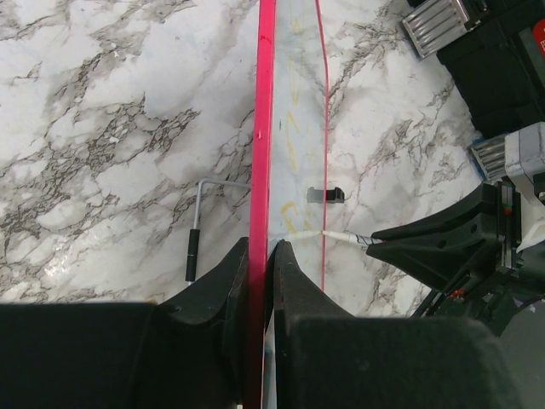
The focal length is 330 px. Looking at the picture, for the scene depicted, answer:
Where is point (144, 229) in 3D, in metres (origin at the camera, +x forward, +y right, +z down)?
(0.328, -0.129, 0.021)

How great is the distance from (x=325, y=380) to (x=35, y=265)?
1.094ft

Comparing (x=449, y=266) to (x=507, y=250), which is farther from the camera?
(x=449, y=266)

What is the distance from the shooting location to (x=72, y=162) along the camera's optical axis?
1.006 feet

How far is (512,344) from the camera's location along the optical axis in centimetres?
53.6

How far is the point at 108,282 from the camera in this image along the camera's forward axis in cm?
31.2

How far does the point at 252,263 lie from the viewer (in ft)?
0.382

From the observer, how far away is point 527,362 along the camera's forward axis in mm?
547

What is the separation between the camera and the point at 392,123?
1.537 feet

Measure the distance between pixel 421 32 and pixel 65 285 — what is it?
0.542 metres

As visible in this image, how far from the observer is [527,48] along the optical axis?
0.406 meters

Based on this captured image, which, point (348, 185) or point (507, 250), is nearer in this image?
point (507, 250)

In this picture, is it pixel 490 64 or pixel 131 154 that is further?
pixel 490 64

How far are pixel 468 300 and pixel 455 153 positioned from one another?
0.292 meters

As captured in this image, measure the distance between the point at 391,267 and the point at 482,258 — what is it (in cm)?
19.6

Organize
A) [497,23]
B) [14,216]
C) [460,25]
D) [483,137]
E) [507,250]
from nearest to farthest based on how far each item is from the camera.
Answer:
[507,250] → [14,216] → [497,23] → [460,25] → [483,137]

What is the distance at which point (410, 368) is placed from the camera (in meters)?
0.037

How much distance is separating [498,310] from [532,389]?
0.151 m

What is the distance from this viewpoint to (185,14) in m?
0.359

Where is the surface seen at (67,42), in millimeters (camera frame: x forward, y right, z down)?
(311, -196, -157)

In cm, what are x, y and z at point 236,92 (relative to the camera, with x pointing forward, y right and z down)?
(37.7, -4.3, -13.1)

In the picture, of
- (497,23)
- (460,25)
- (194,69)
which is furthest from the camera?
(460,25)

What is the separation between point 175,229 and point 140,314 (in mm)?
314
